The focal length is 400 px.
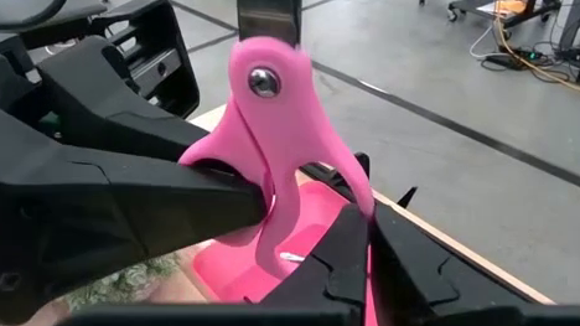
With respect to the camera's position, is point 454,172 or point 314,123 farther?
point 454,172

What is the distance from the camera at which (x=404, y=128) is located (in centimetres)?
214.9

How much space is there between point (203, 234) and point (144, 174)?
0.073 feet

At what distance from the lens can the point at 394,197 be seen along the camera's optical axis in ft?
5.73

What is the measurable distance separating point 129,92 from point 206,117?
0.66 m

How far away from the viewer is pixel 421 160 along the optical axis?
191.9cm

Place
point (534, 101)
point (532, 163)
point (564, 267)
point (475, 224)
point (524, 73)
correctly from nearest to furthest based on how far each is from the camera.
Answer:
point (564, 267) < point (475, 224) < point (532, 163) < point (534, 101) < point (524, 73)

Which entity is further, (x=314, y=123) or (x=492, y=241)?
(x=492, y=241)

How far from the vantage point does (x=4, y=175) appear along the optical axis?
104 mm

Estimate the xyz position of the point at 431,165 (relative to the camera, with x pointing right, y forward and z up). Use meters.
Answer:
(0.683, 1.887, -0.012)

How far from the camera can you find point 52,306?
50.3 centimetres

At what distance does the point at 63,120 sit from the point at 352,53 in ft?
9.69

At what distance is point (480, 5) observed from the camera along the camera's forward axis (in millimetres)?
3111

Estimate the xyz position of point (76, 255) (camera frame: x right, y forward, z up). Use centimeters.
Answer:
(-6.0, 12.2, -2.6)

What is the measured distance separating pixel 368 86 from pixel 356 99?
0.20m

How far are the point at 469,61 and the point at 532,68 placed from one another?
0.41m

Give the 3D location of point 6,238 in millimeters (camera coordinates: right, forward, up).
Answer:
(-75, 116, -20)

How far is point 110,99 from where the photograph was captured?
13.2 cm

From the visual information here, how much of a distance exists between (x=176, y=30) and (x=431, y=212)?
1.62 meters

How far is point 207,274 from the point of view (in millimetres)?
465

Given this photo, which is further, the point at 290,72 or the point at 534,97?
the point at 534,97

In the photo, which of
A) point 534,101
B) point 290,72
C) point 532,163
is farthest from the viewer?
point 534,101

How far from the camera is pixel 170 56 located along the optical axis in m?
0.19
